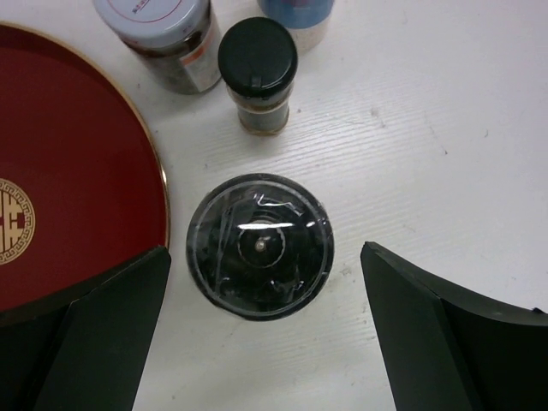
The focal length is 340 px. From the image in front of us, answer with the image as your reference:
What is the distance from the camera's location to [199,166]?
0.892 ft

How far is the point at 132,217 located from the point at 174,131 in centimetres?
7.7

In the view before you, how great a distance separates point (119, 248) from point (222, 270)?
16.4 cm

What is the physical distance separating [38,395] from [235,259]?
7.9 cm

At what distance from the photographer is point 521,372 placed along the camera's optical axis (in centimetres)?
5.5

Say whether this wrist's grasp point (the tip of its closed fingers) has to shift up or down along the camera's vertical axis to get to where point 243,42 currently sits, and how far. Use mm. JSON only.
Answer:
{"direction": "up", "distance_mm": 103}

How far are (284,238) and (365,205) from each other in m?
0.153

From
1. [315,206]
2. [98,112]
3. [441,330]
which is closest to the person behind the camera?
[441,330]

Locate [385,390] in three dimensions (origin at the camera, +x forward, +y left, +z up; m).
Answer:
(0.272, -0.090, -0.149)

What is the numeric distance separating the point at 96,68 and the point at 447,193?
0.944 feet

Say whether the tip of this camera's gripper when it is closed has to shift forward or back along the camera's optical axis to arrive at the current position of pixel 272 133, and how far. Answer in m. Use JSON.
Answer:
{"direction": "forward", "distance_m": 0.115}

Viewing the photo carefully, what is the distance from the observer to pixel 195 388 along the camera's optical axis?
0.270 meters

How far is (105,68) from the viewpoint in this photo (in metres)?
0.272

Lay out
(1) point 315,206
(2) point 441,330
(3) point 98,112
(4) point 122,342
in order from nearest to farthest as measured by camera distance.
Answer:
1. (2) point 441,330
2. (4) point 122,342
3. (1) point 315,206
4. (3) point 98,112

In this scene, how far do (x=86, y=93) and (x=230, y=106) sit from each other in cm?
11.6

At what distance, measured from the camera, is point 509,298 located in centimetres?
27.5

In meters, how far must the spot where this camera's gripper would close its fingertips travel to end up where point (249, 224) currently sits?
0.017

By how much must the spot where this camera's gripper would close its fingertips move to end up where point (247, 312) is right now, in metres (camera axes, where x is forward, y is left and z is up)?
(-0.009, 0.007, -0.024)

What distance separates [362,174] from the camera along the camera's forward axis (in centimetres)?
27.4

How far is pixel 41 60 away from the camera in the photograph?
26.5 centimetres

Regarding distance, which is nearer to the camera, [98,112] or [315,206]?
[315,206]

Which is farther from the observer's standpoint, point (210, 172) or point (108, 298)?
point (210, 172)

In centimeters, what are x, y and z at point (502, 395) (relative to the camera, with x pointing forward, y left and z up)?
(6.1, -4.1, -3.4)

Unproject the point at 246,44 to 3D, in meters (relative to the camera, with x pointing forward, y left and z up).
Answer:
(0.168, 0.015, 0.082)

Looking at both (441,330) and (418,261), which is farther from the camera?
(418,261)

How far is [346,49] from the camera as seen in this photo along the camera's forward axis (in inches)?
10.81

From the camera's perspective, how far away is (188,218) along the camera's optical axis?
0.272 m
